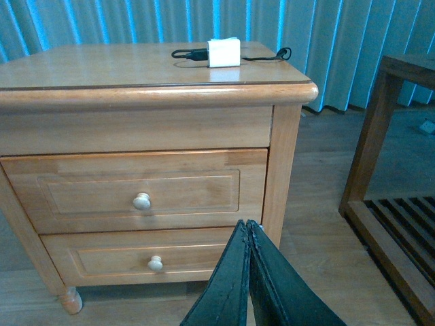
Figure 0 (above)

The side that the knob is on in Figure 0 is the left.
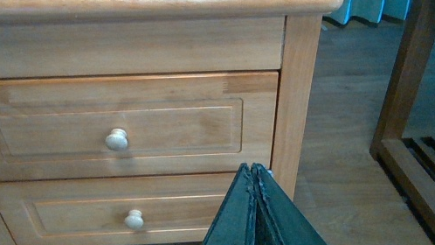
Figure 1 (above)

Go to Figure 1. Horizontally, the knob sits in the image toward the left.
